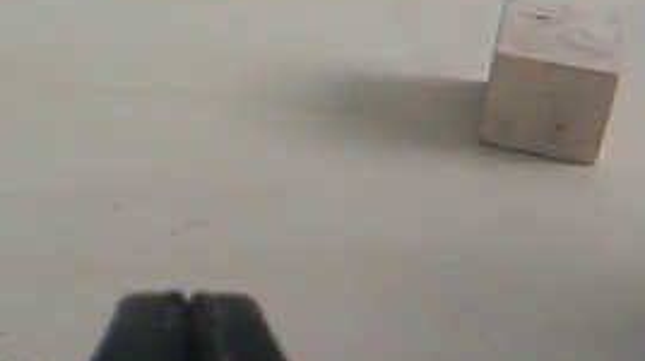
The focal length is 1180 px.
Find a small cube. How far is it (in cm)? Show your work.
Position in the image: (557, 66)
Opposite edges: (539, 156), (567, 7)
Apparent span = sqrt((567 - 539)^2 + (156 - 7)^2) = 152 px
Actual span: about 5.3 cm
Depth = focal length * actual span / apparent span = 1180 * 5.3 / 152 = 41.1 cm
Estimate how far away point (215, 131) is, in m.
0.421
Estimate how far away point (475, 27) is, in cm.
47.9
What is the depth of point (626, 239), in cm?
38.1
